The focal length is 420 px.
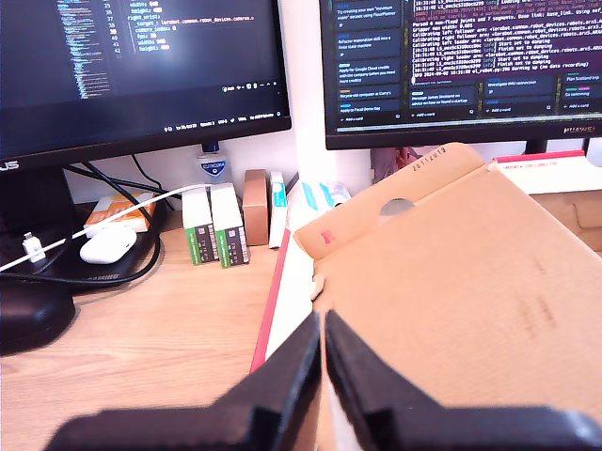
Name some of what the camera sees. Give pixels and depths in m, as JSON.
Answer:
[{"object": "earbud case", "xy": [109, 244], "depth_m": 0.479}]

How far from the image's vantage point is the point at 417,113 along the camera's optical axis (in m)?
0.482

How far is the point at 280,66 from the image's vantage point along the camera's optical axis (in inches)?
21.25

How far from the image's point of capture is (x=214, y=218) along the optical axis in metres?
0.483

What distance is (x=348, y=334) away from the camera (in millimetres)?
112

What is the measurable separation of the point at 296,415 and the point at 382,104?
1.466 feet

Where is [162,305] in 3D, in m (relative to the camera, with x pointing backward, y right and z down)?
(-0.426, -0.149, 0.072)

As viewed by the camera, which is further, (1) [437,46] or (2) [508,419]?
(1) [437,46]

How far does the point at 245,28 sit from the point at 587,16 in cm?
36.5

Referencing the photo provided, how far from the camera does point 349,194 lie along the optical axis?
0.612m

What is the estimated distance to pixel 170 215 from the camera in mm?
628

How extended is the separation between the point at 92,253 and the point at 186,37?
26.2 centimetres

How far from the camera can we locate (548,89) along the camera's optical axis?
457 mm

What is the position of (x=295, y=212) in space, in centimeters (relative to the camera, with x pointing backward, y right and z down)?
(-50.7, -1.9, -2.6)

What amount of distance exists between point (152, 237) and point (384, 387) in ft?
1.651

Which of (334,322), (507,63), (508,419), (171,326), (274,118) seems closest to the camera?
(508,419)

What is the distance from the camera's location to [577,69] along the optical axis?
0.447m

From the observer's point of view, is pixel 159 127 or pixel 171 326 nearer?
pixel 171 326
